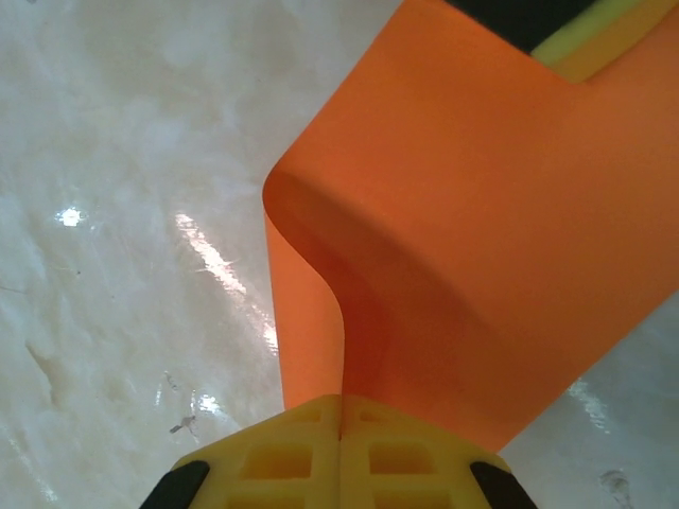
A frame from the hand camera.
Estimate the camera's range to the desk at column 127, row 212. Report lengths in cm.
About 13.6 centimeters
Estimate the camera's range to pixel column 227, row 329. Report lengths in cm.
About 13.1 centimeters
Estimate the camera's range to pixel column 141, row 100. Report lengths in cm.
About 13.0 centimeters
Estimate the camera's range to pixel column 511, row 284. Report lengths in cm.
About 10.8 centimeters
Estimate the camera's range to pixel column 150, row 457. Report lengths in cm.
About 14.4 centimeters
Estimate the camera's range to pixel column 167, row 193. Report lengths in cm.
About 13.1 centimeters
